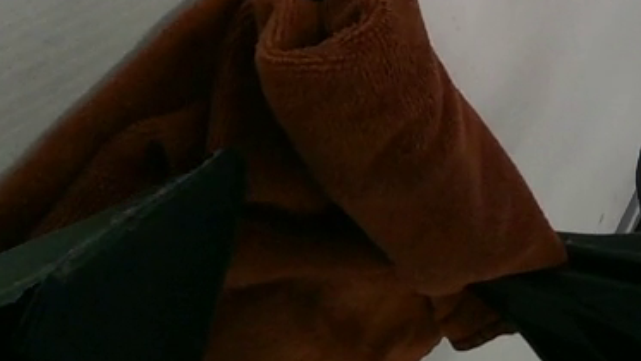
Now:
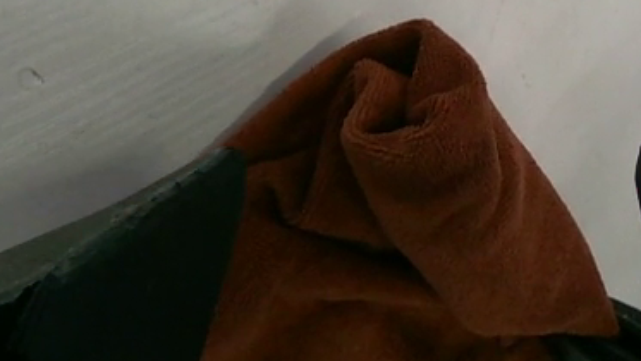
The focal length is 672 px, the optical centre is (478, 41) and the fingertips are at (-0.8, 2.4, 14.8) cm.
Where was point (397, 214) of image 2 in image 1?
[336, 140]
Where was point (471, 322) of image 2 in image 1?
[424, 274]
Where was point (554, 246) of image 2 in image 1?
[495, 175]
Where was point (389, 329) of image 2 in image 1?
[308, 312]
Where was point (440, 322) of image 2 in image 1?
[371, 296]
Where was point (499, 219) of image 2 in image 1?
[445, 139]
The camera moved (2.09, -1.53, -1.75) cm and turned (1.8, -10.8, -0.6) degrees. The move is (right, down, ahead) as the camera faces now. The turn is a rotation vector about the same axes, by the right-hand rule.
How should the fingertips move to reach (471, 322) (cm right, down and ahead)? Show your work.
Same point in image 1: (424, 274)
Lens distortion: small
Corrected for the turn = (424, 274) rotated by (-1.8, 10.8, 0.6) degrees = (549, 299)
Disparity in x = 549 - 471 = 78 px
Pixels from centre = 549 - 478 = 71 px
Depth = (focal length × move right - pixels from centre × move ahead) / disparity = (672 × 2.09 - 71 × (-1.75)) / 78 = (1404.48 - (-124.25)) / 78 = 1528.73 / 78 = 19.6 cm
Right of the camera = (x - centre x) × depth / focal length = (471 - 478) × 19.6 / 672 = -0.2 cm
Down from the camera = (y - centre y) × depth / focal length = (322 - 41) × 19.6 / 672 = 8.2 cm
Offset = (right, down, depth) - fingertips = (-0.2, 8.2, 19.6) - (-0.8, 2.4, 14.8) = (0.6, 5.8, 4.8) cm
Would closing now pinch that exact spot? no
